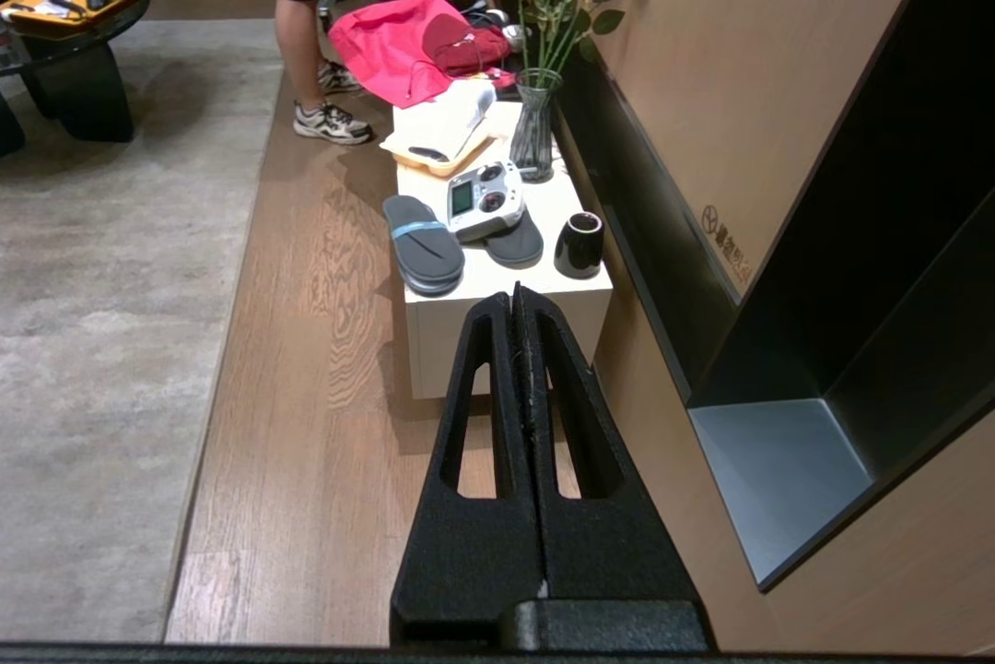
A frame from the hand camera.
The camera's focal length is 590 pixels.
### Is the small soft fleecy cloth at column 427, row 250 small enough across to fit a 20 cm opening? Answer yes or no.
yes

